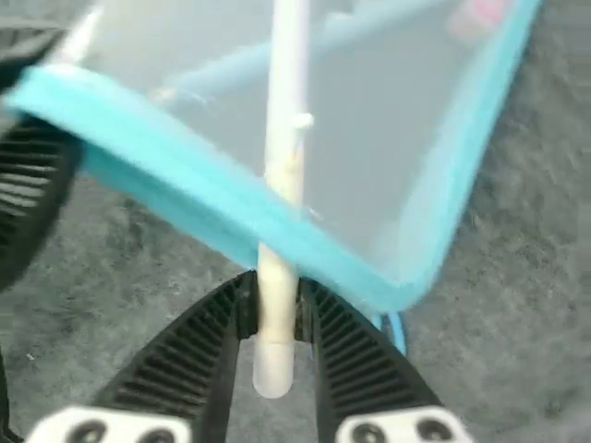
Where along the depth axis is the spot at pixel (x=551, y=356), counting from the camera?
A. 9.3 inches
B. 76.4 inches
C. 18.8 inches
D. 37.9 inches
A.
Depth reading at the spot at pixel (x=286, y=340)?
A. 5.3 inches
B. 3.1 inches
A.
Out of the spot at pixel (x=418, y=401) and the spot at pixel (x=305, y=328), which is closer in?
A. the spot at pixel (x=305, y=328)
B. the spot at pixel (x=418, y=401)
B.
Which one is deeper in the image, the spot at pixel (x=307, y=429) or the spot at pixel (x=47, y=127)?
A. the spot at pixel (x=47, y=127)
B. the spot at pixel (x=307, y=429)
B.
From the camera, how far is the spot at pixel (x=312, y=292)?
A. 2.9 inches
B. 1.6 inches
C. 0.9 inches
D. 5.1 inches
D.
